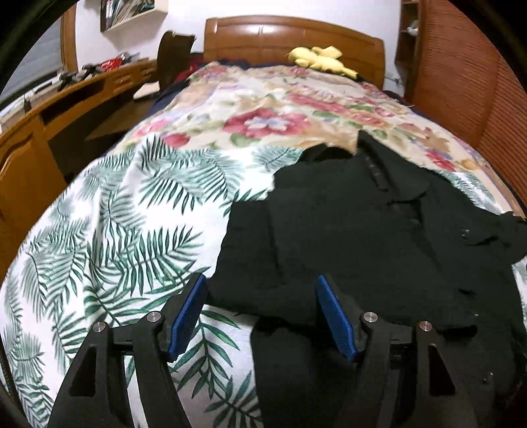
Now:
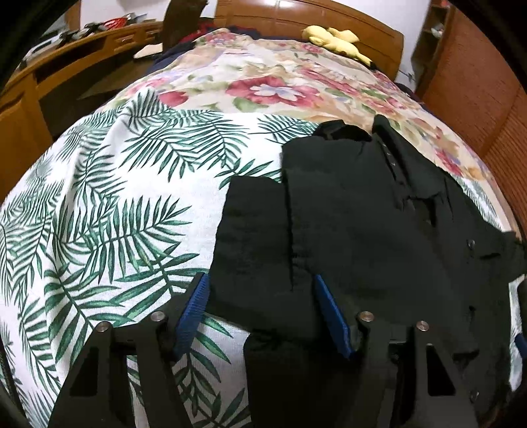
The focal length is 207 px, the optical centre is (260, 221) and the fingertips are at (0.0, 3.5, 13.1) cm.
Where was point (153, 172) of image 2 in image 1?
[168, 207]
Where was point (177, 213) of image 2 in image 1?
[192, 238]
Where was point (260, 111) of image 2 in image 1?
[253, 144]
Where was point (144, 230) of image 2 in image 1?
[166, 253]
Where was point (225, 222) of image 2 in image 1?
[227, 236]
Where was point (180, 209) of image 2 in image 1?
[194, 235]
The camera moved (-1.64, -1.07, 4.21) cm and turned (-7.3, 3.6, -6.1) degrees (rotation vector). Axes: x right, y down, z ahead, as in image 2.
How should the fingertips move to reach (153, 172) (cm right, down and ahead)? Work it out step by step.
Match in image 1: (168, 207)
Lens distortion: too large to triangulate
Depth ~ 17.7 cm
Right of the camera ~ -10.3 cm
Down from the camera ~ -4.7 cm
Offset = (right, down, depth) - fingertips = (-10.3, -4.7, 17.7) - (0.0, 3.5, 13.1) = (-10.3, -8.2, 4.6) cm
Between the fingers? no
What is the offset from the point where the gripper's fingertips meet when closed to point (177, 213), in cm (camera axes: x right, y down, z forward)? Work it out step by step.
Match in image 1: (192, 238)
Lens distortion: too large to triangulate
Depth ~ 15.5 cm
Right of the camera ~ -6.6 cm
Down from the camera ~ -0.6 cm
Offset = (right, down, depth) - fingertips = (-6.6, -0.6, 15.5) - (0.0, 3.5, 13.1) = (-6.6, -4.1, 2.4) cm
Between the fingers? no
